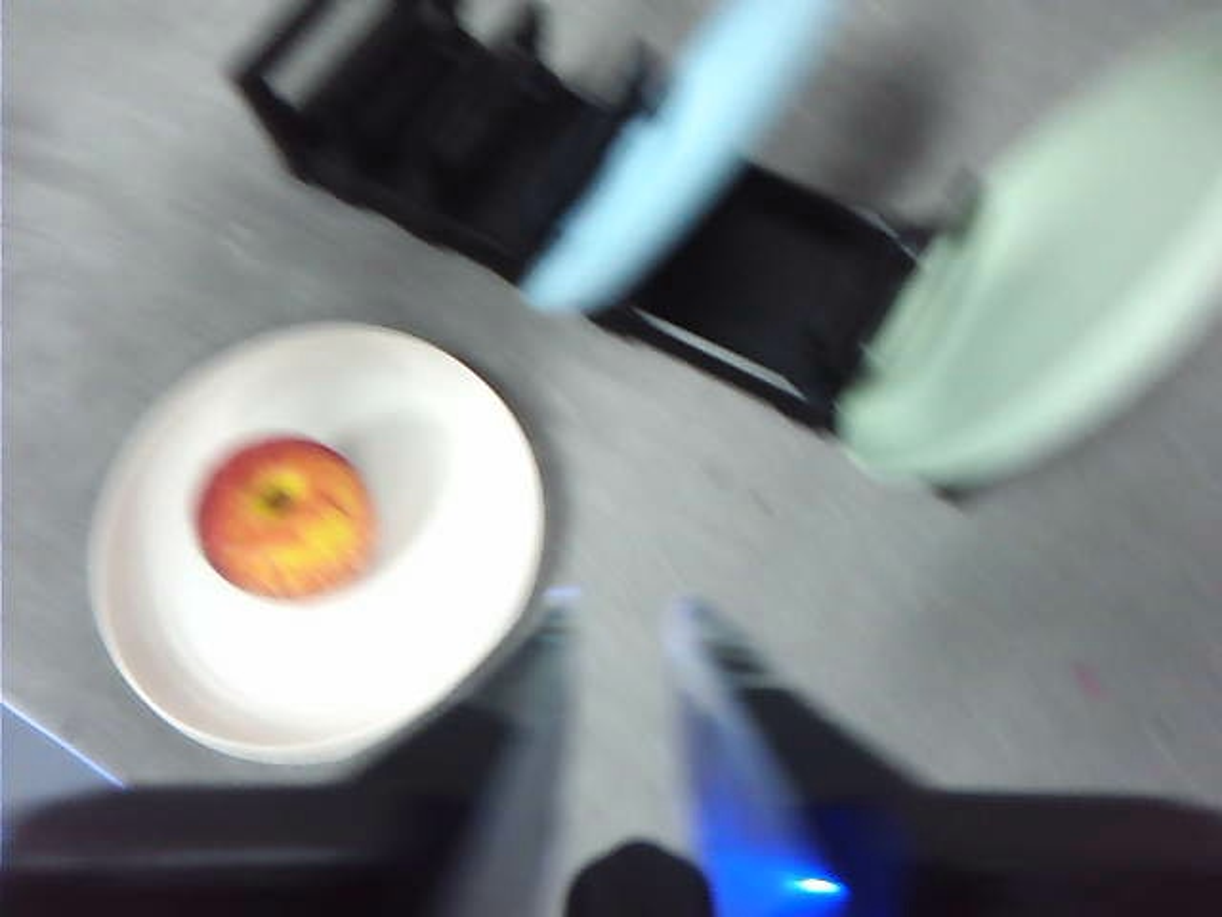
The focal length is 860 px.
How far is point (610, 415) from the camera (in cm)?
42.9
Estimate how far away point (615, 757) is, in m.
0.377
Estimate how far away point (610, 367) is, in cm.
43.8
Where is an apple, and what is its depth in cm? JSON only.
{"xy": [287, 511], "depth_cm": 34.9}
